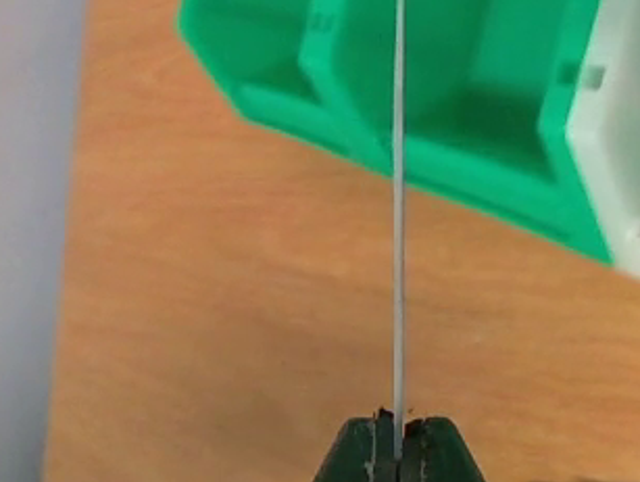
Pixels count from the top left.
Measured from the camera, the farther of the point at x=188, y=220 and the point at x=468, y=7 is the point at x=188, y=220.
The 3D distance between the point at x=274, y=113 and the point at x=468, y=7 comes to 118 mm.
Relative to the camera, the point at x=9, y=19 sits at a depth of 723 mm.
